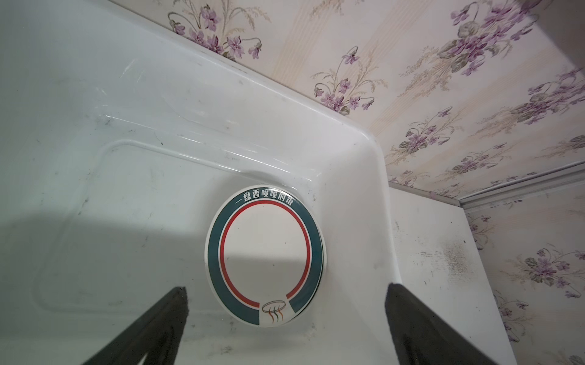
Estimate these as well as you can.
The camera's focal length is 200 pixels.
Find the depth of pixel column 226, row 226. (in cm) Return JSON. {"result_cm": 29.0}
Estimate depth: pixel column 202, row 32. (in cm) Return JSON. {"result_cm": 26.4}
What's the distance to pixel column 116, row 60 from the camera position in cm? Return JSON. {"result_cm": 22.4}
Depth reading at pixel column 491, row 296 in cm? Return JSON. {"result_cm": 56.8}
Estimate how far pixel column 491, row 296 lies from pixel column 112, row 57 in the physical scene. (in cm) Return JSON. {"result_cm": 93.0}
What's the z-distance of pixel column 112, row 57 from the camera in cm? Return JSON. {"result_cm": 22.2}
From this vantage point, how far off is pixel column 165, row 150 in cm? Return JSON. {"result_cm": 31.1}
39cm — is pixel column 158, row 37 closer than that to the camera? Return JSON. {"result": true}
